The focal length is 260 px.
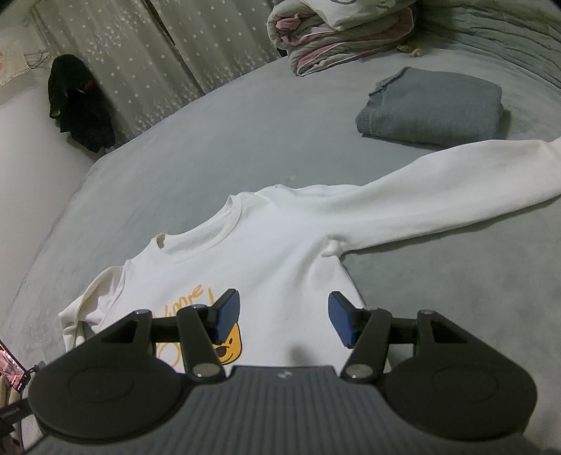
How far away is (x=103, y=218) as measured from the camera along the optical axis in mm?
616

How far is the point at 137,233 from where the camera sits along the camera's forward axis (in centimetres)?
44.5

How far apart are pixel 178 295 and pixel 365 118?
33.9 cm

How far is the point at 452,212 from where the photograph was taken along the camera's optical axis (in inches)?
8.19

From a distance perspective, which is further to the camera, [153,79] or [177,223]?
[153,79]

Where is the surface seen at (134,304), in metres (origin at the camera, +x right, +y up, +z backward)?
(-0.201, -0.097, -0.301)

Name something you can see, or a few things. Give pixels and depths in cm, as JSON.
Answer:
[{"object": "shirt", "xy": [267, 251], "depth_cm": 27.1}, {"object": "folded grey sweater", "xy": [431, 112], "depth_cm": 26.4}]

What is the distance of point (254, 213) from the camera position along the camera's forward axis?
1.062 ft

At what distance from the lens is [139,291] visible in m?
0.315

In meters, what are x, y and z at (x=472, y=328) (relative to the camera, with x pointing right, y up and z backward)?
(0.137, -0.069, -0.142)

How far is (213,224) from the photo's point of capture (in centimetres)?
34.3

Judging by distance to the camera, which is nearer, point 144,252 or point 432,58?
point 144,252

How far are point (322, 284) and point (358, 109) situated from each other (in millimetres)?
348

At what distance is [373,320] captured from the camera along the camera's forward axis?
0.279 ft

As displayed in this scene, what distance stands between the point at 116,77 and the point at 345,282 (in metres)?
2.668

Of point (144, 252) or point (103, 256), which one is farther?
point (103, 256)

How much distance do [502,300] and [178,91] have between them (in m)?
2.543

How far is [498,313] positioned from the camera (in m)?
0.138
